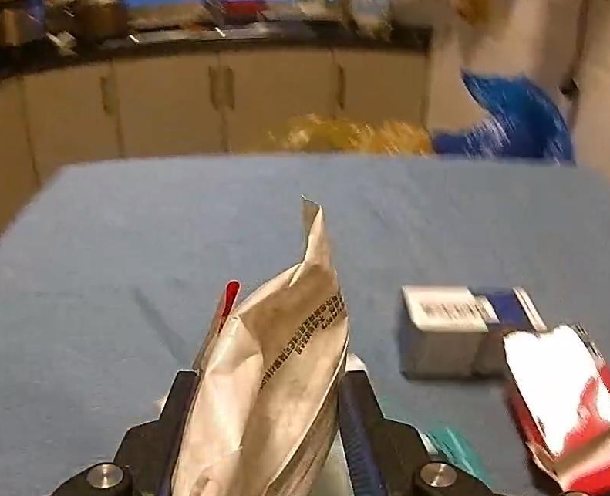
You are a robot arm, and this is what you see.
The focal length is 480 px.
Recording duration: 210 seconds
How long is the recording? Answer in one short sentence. The recording is 210 seconds long.
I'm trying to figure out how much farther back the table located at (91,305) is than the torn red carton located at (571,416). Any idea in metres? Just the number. 0.102
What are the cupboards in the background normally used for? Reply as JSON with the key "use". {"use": "storing household items"}
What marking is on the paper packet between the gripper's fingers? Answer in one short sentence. It has lines of dark printed text on it.
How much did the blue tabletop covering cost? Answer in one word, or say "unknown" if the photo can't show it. Unknown
